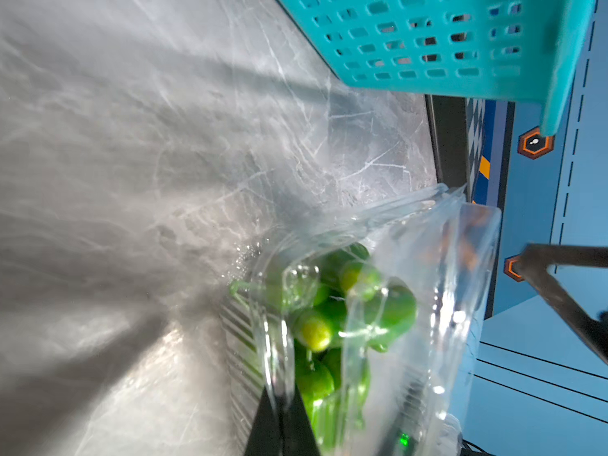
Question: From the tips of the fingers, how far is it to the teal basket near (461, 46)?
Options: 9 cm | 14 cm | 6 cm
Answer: 14 cm

